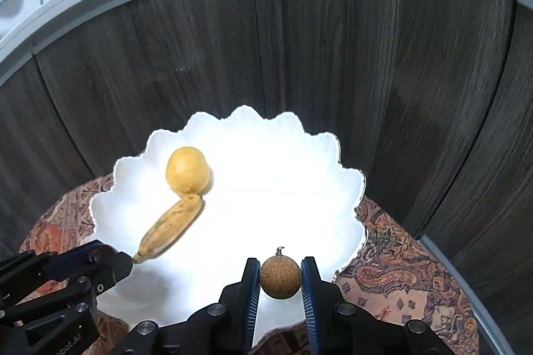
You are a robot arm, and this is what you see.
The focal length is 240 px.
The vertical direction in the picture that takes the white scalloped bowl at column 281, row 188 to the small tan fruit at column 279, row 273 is down.
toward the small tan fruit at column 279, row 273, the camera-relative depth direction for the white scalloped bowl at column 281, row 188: closer
